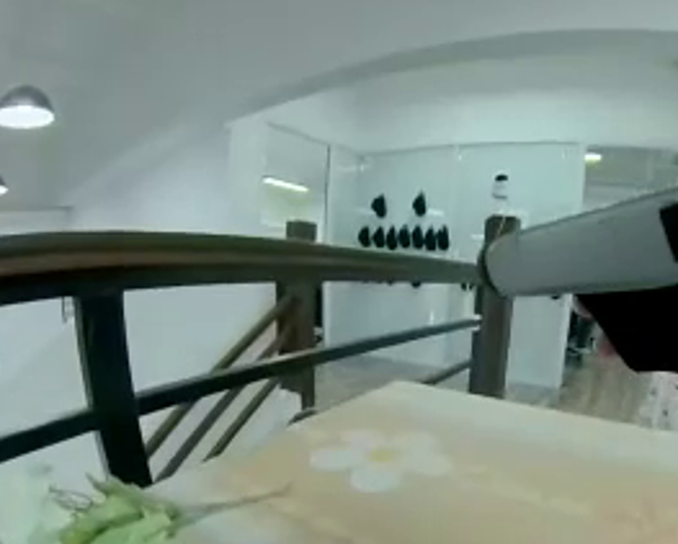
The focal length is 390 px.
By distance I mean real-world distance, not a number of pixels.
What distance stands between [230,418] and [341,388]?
1.109 meters

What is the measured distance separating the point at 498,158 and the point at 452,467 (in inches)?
149.86

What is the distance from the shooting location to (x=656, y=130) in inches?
105.37

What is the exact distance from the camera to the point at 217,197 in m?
3.565

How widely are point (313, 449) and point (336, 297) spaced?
13.504 feet

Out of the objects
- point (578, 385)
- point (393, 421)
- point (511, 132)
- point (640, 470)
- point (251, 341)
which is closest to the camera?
point (640, 470)

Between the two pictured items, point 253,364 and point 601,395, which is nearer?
point 253,364

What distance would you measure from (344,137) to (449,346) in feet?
8.583

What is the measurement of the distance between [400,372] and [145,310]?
2.363 m

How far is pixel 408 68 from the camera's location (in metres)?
2.252

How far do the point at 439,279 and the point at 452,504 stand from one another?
0.956 m

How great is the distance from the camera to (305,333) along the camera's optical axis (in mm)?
2673

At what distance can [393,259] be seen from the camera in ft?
3.241

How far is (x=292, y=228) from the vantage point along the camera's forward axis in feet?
8.949

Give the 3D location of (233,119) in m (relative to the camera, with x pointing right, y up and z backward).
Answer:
(-0.850, 1.197, -3.264)

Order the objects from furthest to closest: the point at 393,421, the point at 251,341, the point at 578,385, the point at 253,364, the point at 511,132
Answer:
the point at 511,132 > the point at 578,385 > the point at 251,341 > the point at 253,364 > the point at 393,421

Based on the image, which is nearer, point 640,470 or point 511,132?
point 640,470

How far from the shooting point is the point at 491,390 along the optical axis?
63.47 inches

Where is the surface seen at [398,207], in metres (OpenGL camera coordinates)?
(0.626, 0.720, -4.411)

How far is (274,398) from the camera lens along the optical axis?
2723 millimetres

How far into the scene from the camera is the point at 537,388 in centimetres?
315.0

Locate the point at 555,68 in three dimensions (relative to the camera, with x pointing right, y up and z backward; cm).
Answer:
(178.7, 199.9, -320.1)

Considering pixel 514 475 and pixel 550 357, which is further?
pixel 550 357
